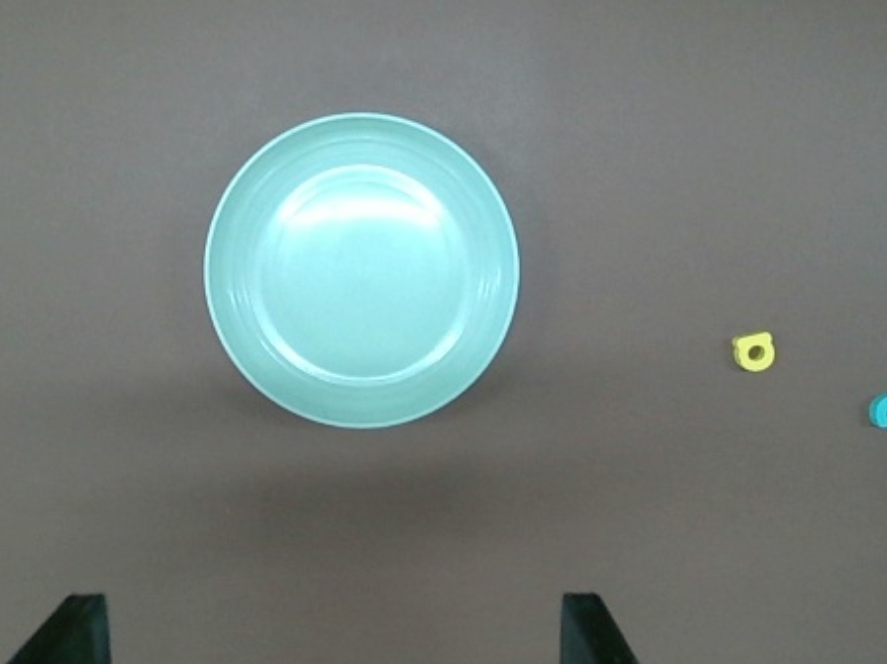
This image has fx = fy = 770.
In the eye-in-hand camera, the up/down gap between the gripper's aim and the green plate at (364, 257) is 7.3cm up.
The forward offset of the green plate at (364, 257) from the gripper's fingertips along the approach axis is 34.4cm.
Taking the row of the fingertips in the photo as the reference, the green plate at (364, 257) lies above it.
